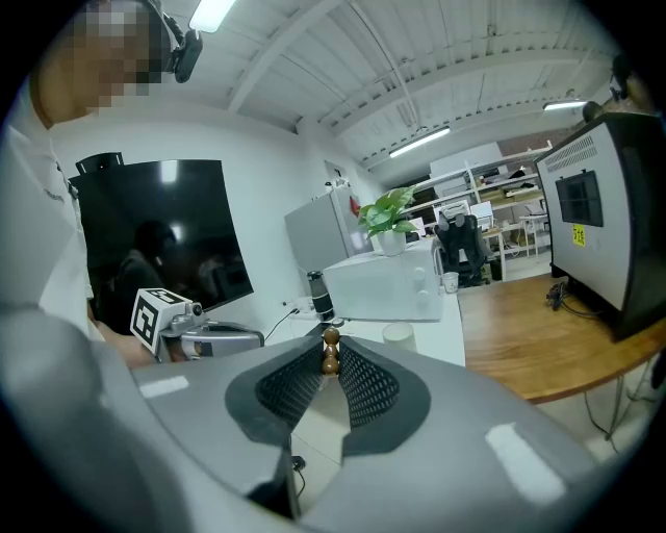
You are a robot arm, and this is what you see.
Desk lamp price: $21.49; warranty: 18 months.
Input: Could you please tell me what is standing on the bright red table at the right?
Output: The table at the right is actually brown wood rather than red, and a large grey and black boxy device is standing on it.
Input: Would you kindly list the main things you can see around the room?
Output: I can see a person, a large dark screen, a leafy plant, a white microwave-like appliance, a dark bottle, an office chair, shelves and a wooden table.
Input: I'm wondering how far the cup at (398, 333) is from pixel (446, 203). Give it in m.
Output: 3.637 metres.
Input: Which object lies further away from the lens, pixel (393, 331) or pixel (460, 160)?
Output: Pixel (460, 160).
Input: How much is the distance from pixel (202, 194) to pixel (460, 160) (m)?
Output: 4.863 metres.
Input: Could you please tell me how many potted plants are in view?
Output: Just one.
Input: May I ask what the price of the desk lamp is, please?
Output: The desk lamp's price is $21.49.
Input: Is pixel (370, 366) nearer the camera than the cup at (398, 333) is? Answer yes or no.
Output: Yes.
